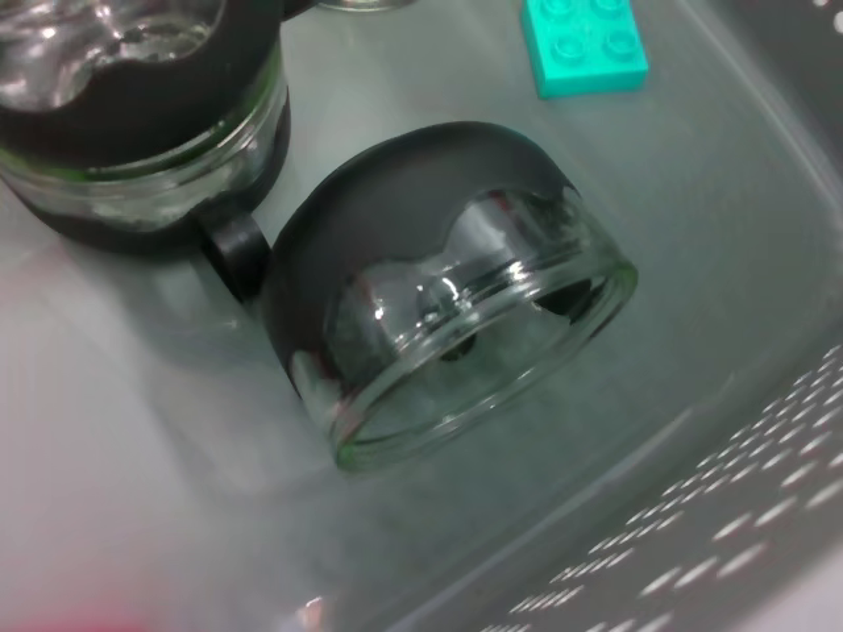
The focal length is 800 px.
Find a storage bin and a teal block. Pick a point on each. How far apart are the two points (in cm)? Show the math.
Storage bin: pixel (751, 212), depth ≈ 22.7 cm
Teal block: pixel (585, 45), depth ≈ 23.1 cm
Gap in the image plane ≈ 6.7 cm
Depth gap = 23.1 - 22.7 = 0.4 cm
Straight-line distance = sqrt(gap in the image plane^2 + depth gap^2) = sqrt(6.7^2 + 0.4^2) = 6.7 cm
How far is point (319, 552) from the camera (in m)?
0.191
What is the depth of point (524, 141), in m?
0.164
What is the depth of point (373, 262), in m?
0.149
